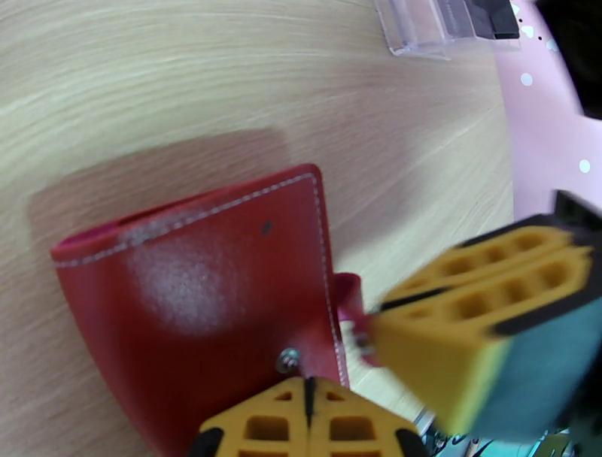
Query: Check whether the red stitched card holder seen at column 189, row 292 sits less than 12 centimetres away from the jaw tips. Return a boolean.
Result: true
